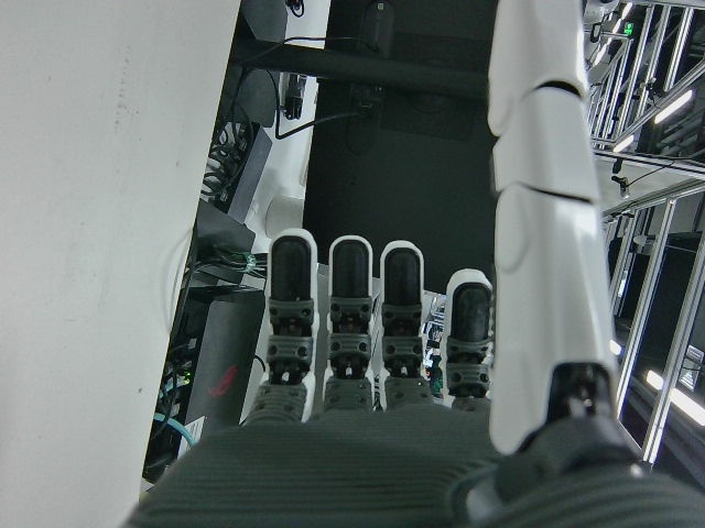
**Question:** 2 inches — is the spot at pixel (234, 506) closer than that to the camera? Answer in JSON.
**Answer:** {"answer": false}

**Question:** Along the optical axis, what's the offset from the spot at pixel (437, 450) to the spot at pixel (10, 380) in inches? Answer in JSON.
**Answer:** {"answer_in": 10.6}

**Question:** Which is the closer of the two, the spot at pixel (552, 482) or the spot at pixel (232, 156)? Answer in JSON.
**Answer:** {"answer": "spot at pixel (552, 482)"}

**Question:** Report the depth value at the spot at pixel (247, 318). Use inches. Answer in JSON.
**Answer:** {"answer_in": 30.3}

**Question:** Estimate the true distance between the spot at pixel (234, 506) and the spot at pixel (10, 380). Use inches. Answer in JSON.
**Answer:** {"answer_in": 14.2}

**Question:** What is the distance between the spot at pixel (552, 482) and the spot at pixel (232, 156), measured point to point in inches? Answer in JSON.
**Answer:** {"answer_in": 26.6}

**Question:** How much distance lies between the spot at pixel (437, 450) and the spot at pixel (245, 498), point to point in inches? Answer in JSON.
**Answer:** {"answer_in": 1.3}

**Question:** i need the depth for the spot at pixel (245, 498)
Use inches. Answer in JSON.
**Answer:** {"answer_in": 3.2}

